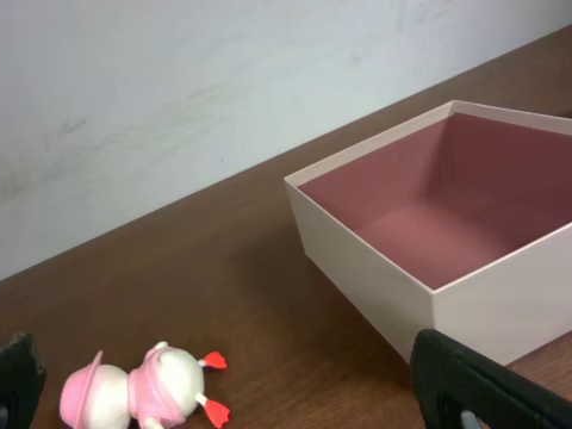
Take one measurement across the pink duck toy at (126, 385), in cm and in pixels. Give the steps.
True span ≈ 10.1 cm
Edge pixels: (64, 385), (203, 385)
Span in the image = 203 − 64 = 139 px
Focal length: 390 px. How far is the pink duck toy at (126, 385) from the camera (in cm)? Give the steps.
Distance = focal length × true span ÷ span in the image = 390 × 10.1 ÷ 139 = 28.3 cm
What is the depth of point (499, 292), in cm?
23.3
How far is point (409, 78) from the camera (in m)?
0.675
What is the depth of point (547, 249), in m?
0.228
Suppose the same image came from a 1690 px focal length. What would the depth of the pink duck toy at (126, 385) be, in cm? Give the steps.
Distance = focal length × true span ÷ span in the image = 1690 × 10.1 ÷ 139 = 122.8 cm
